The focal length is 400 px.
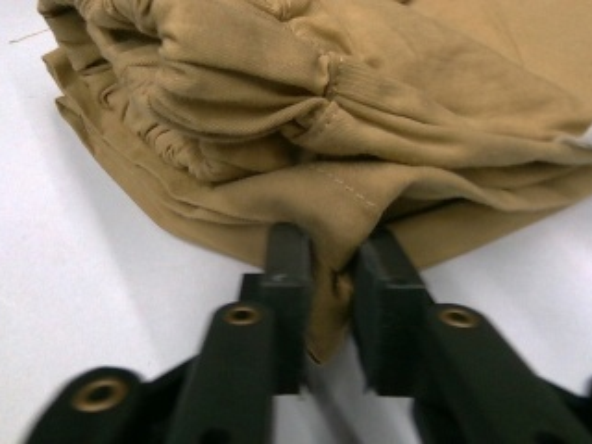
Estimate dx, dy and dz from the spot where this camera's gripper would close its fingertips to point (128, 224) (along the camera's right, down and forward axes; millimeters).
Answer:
(-56, -6, 5)

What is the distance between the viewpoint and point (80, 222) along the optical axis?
11.9cm

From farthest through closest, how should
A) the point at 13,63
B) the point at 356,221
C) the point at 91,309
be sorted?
the point at 13,63 → the point at 91,309 → the point at 356,221

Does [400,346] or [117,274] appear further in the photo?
[117,274]

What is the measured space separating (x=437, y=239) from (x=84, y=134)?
10.4cm

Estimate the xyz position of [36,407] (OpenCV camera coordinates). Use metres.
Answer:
(-0.063, 0.045, 0.095)

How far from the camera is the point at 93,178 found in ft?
0.40

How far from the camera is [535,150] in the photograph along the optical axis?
0.314 feet

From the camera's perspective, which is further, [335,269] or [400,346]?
[335,269]

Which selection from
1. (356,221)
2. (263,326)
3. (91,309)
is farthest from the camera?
(91,309)

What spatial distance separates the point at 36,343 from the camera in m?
0.10

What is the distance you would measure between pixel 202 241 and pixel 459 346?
6.4cm

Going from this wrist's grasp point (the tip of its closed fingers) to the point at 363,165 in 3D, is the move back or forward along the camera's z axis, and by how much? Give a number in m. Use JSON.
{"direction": "back", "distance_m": 0.023}

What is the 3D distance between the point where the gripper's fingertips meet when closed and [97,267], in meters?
0.06

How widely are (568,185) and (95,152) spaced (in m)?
0.13

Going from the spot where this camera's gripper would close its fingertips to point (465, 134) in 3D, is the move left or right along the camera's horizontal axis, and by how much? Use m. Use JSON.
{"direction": "right", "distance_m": 0.032}

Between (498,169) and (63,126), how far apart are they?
0.14 meters

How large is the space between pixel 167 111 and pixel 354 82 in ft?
0.13

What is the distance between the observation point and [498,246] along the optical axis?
0.336ft

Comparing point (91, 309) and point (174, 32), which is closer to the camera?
point (174, 32)

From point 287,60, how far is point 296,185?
27 millimetres

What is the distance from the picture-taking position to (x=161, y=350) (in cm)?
10.3

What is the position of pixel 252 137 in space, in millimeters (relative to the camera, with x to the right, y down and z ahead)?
(-9, -18, 86)

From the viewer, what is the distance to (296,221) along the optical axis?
9.3 cm

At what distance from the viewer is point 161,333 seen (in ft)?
0.34

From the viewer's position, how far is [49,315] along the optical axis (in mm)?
106

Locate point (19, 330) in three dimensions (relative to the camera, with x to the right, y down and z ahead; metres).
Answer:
(-0.073, 0.029, 0.104)
